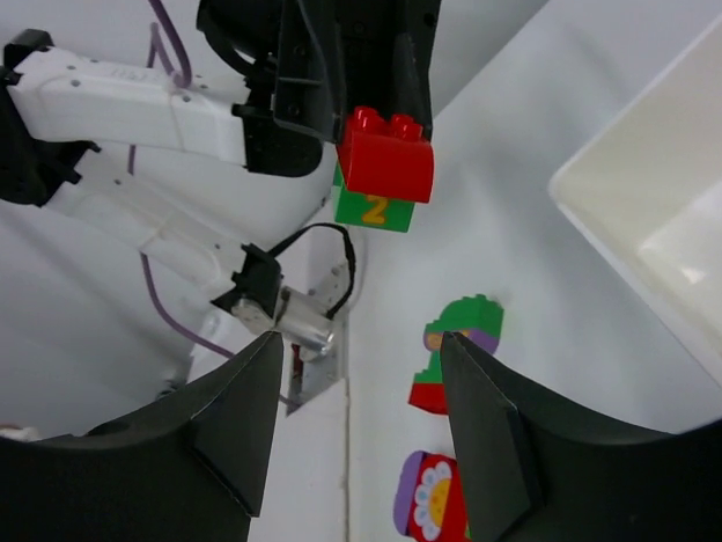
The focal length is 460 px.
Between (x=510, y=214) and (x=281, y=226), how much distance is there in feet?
1.983

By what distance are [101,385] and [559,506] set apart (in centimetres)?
162.7

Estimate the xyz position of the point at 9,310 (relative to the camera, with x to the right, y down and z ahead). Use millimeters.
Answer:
(-900, 102, 1169)

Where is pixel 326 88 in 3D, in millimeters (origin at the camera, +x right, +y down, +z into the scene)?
(-15, -80, 200)

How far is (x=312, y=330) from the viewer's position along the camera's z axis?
0.596 meters

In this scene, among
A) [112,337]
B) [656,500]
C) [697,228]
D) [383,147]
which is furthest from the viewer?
[112,337]

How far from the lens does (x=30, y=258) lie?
1.062 m

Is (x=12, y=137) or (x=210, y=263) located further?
(x=210, y=263)

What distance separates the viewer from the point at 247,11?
28.9 cm

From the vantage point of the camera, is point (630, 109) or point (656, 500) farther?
point (630, 109)

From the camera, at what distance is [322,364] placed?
0.599 m

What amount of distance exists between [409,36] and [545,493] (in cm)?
21.9

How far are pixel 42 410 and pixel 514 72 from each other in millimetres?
1646

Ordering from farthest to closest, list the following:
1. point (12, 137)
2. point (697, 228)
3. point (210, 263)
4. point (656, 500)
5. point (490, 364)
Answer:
point (210, 263), point (12, 137), point (697, 228), point (490, 364), point (656, 500)

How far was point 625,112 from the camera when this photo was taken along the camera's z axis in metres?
0.268

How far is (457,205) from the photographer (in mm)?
529

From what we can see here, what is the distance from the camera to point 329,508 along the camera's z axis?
1.509 ft

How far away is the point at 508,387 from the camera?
0.094 m

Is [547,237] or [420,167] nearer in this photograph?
[420,167]

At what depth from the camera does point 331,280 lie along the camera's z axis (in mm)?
684

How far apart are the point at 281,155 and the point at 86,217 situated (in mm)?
225

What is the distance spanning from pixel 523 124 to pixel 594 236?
0.291 metres

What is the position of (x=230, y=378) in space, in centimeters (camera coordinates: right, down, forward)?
(-2.9, 2.4, 10.2)
